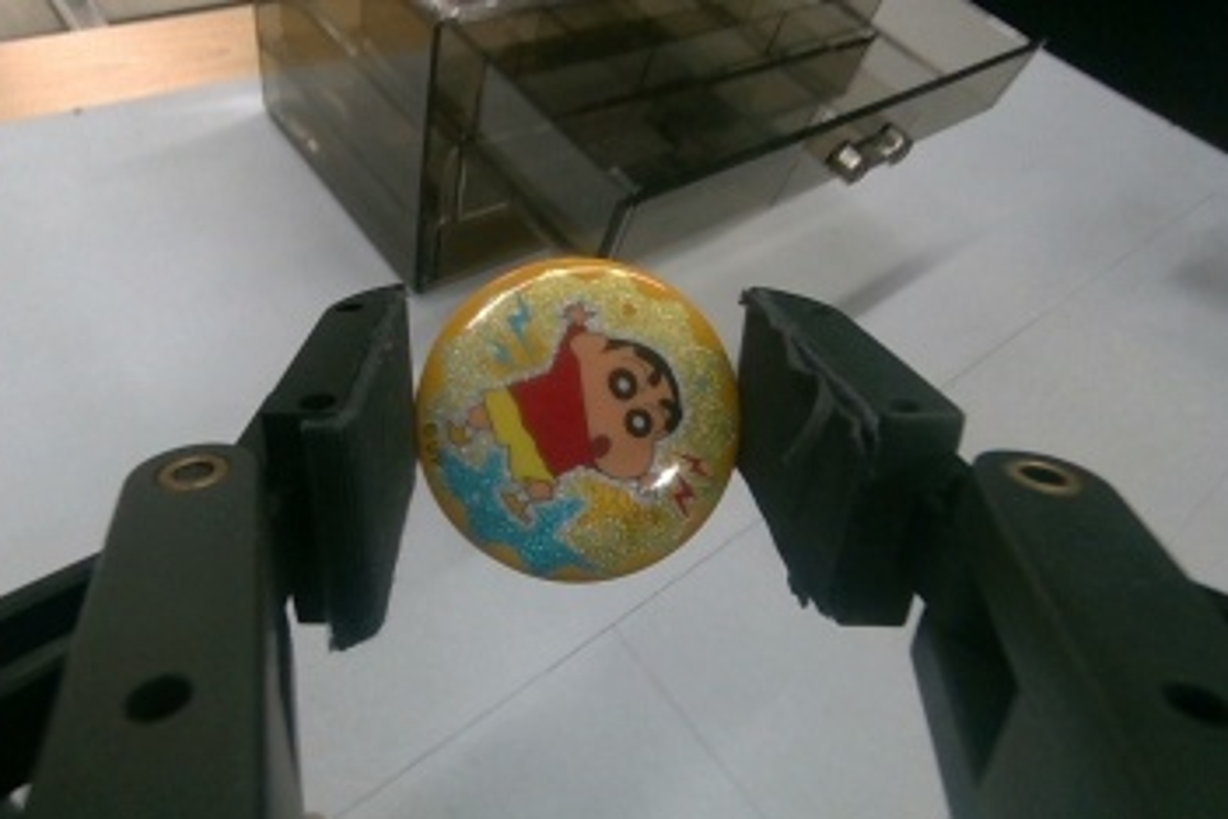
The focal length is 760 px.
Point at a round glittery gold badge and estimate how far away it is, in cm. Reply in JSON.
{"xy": [579, 421], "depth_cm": 9.3}
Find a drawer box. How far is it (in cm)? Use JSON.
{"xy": [624, 106], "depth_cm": 26.0}
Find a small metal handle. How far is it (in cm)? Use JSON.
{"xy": [865, 152], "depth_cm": 24.2}
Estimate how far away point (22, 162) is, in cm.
29.0
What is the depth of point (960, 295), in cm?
34.5
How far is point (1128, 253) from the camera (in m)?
0.394
